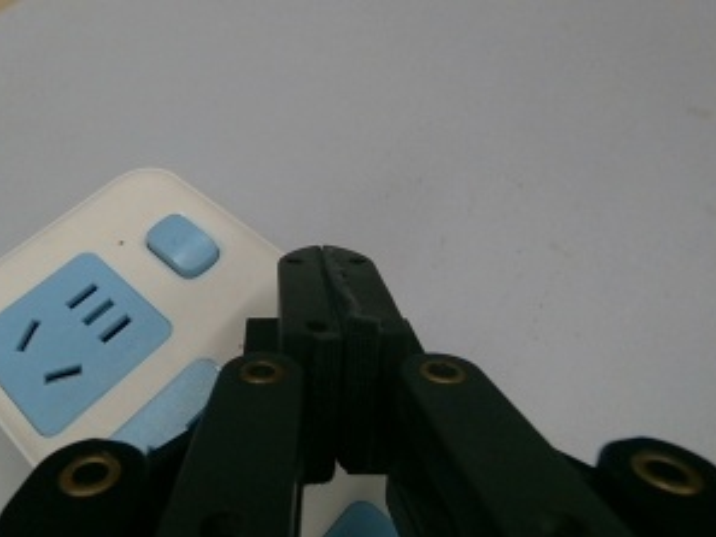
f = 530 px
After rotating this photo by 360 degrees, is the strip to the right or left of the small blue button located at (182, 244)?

left

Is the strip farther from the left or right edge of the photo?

right

